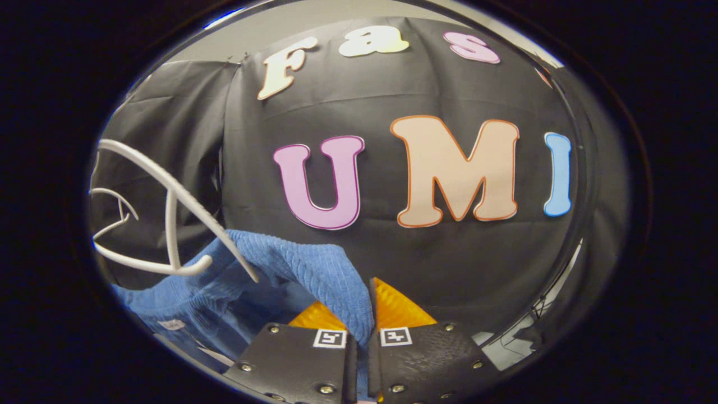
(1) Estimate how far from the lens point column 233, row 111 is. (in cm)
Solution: 53.9
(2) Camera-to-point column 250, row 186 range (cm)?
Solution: 54.4
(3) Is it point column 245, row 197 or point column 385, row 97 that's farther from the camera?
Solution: point column 245, row 197
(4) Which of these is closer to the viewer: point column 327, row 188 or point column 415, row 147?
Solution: point column 415, row 147
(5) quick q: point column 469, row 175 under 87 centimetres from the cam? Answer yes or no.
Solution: yes
